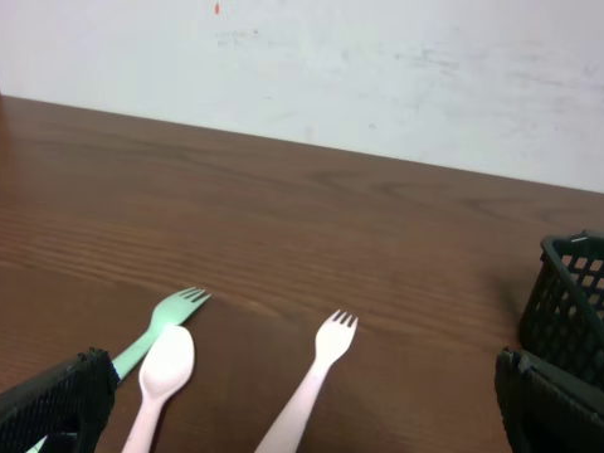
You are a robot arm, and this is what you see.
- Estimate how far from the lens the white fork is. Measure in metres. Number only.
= 0.308
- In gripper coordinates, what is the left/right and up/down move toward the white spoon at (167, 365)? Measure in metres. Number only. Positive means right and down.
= [-0.088, 0.128]
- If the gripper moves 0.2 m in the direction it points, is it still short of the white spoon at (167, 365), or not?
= nope
